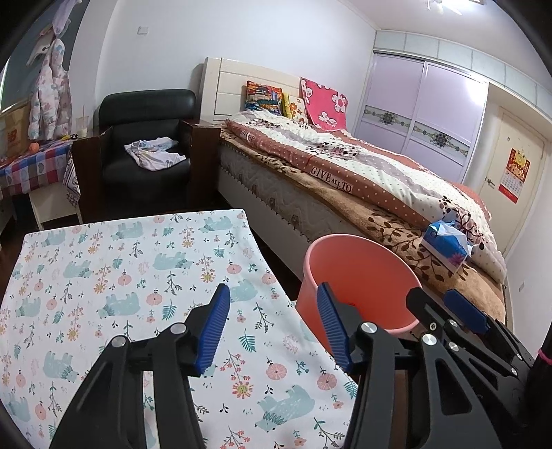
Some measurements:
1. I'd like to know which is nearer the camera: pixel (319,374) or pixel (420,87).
pixel (319,374)
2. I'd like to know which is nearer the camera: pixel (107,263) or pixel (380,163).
pixel (107,263)
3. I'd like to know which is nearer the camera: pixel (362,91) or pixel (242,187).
pixel (242,187)
